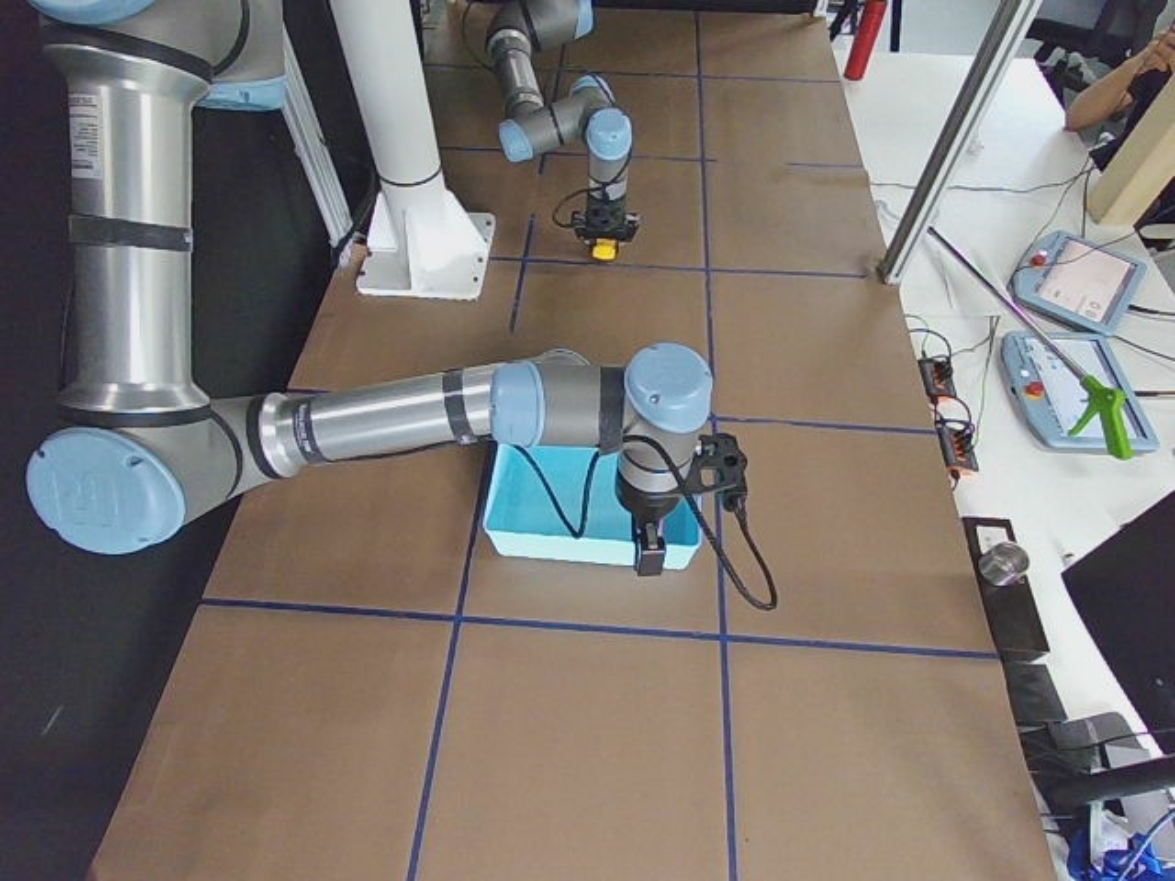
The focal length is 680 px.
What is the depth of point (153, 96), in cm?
54.1
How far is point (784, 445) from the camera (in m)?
1.206
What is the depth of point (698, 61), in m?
1.977
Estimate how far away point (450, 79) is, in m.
1.917
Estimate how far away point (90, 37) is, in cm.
50.3
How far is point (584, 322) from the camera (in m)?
1.382
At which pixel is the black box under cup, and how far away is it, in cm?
(1014, 619), 106.2 cm
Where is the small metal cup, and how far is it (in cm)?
(1005, 562), 109.1 cm
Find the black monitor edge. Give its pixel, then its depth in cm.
(1122, 590), 90.2 cm
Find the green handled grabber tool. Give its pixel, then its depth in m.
(1107, 401), 1.239 m
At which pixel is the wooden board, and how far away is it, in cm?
(1141, 166), 159.7 cm
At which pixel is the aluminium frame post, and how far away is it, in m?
(955, 145), 1.174 m
